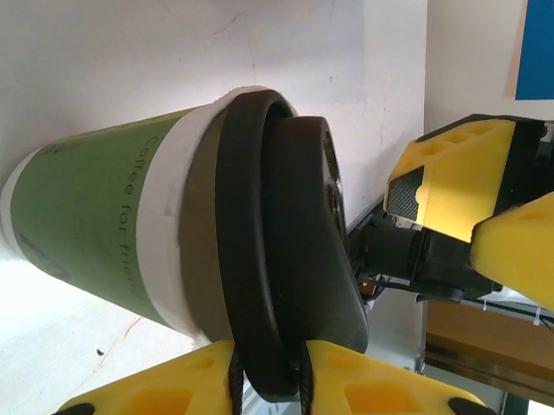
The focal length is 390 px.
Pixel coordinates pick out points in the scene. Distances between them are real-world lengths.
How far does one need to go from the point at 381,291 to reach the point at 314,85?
337 millimetres

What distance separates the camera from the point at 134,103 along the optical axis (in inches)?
8.20

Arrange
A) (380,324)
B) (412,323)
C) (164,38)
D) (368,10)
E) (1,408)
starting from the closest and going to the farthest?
(1,408) < (164,38) < (368,10) < (380,324) < (412,323)

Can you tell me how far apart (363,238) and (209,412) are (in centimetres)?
44.0

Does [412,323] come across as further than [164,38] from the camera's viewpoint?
Yes

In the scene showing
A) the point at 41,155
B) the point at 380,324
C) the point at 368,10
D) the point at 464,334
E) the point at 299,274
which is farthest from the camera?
the point at 464,334

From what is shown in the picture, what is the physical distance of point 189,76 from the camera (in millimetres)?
237

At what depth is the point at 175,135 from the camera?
10.5 cm

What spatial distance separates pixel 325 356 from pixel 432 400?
23mm

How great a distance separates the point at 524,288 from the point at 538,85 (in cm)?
63.0

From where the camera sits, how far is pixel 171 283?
0.096 m

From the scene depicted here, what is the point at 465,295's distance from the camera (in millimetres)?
411

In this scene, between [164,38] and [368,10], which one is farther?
[368,10]

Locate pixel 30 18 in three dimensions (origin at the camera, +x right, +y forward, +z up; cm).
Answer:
(-10.3, 16.1, 7.9)

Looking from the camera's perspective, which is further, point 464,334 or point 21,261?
point 464,334

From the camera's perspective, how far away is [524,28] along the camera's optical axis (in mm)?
588

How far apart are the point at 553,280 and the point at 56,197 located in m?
0.149

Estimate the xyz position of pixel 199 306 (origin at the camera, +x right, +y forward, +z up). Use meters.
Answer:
(-0.019, 0.097, -0.025)

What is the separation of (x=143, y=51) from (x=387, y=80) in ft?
1.225

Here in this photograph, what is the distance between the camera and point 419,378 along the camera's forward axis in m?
0.071

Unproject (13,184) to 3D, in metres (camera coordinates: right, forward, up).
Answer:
(-0.105, 0.153, 0.009)

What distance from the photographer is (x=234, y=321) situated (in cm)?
8.6

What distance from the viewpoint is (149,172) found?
103 mm
